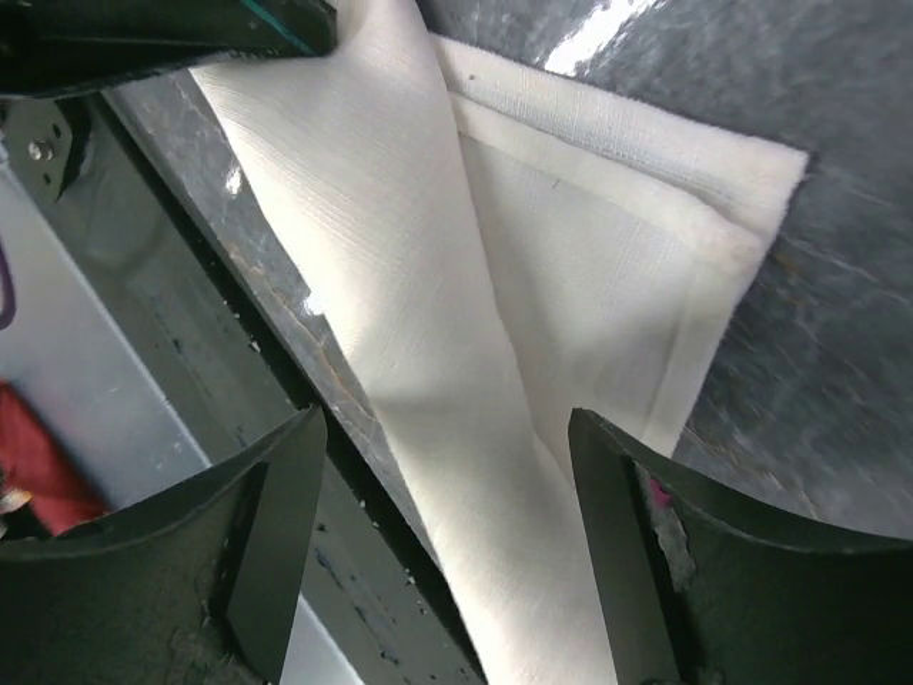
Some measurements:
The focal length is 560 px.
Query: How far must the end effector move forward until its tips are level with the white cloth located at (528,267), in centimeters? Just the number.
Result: 3.9
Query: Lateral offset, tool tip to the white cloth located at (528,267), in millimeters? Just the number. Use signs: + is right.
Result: +24
